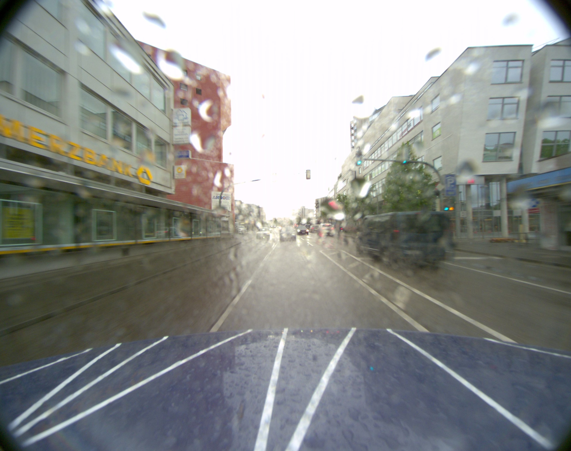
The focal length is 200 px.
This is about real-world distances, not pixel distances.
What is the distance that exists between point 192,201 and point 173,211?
18.7 metres

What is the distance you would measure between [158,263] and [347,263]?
847 centimetres

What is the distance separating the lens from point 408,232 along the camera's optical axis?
18.5 feet

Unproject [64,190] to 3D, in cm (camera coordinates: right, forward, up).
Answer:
(-683, 617, 116)

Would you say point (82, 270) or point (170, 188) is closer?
point (82, 270)

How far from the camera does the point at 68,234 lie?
7.02 meters

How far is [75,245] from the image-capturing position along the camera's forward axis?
6.84 metres

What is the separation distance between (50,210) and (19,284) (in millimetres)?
2583

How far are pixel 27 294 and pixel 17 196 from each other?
11.1 ft

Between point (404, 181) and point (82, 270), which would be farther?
point (404, 181)

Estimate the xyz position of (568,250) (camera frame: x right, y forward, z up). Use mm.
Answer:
(12106, 8605, -964)

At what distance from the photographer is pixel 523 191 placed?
905 cm

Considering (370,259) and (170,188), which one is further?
(170,188)

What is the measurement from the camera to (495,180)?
948 inches

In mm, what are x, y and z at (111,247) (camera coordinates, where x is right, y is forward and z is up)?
(-7143, 8194, -804)

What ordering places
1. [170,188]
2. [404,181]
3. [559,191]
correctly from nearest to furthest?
1. [559,191]
2. [170,188]
3. [404,181]

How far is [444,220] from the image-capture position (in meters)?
5.51

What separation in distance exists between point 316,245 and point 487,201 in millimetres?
25076

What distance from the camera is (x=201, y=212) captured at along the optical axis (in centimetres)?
1474

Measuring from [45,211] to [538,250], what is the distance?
68.5 feet

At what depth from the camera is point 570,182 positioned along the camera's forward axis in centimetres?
747

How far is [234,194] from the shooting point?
32.8 metres

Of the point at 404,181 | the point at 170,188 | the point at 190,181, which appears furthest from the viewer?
the point at 190,181
